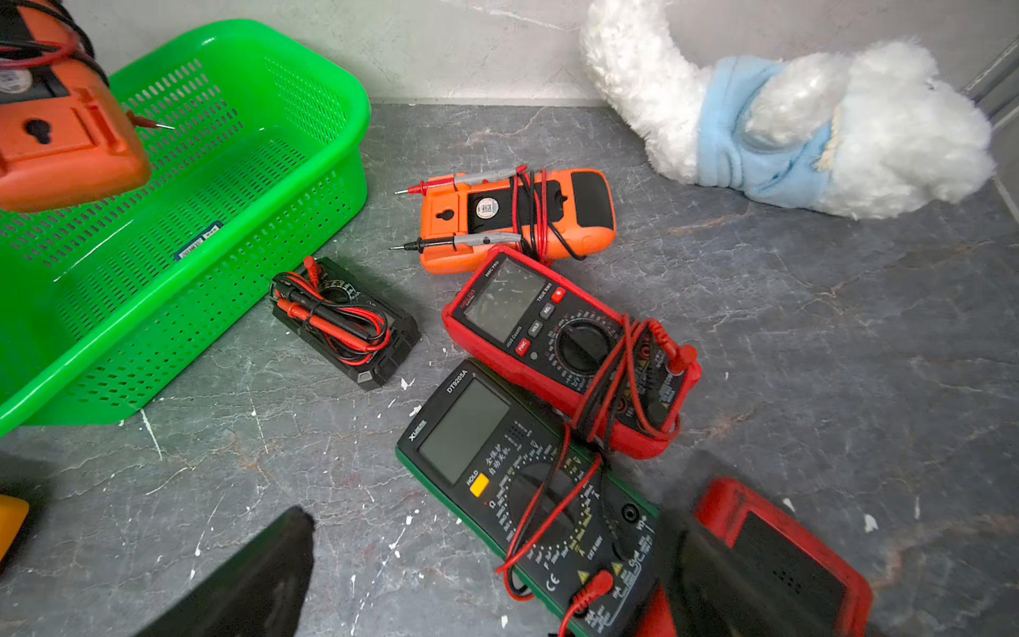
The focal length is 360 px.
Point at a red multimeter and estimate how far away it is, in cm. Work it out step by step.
Pixel: (539, 330)
Opposite edges: (475, 273), (678, 422)
Size in pixels = sqrt((678 - 475)^2 + (422 - 273)^2) = 252 px
Physical size ≈ 16.7 cm
Distance from the camera = focal length * physical size / size in pixels = 360 * 16.7 / 252 = 23.9 cm
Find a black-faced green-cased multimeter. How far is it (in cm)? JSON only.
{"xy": [479, 445], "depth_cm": 24.1}
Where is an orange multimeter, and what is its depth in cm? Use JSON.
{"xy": [72, 153], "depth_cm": 22.3}
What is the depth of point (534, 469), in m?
0.228
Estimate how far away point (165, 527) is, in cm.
26.4
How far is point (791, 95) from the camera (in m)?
0.221
